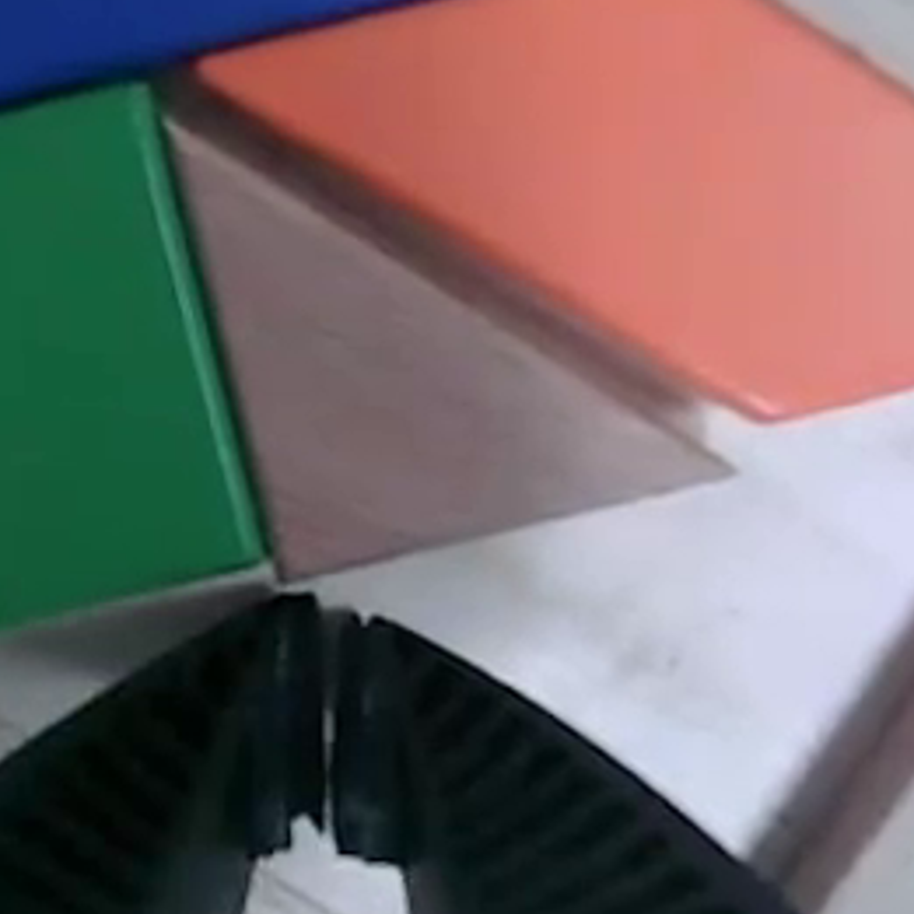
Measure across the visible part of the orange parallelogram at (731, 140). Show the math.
Physical size ~ 2.6 cm
Endpoints: (608, 339), (802, 27)
Size in pixels = sqrt((802 - 608)**2 + (339 - 27)**2) = 367 px
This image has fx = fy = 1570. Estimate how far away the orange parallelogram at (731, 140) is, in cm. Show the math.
Distance = focal length * physical size / size in pixels = 1570 * 2.6 / 367 = 11.1 cm
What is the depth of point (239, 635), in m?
0.117
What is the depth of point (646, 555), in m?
0.125
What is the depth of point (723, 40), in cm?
11.1
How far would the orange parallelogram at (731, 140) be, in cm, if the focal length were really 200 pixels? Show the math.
Distance = focal length * physical size / size in pixels = 200 * 2.6 / 367 = 1.4 cm
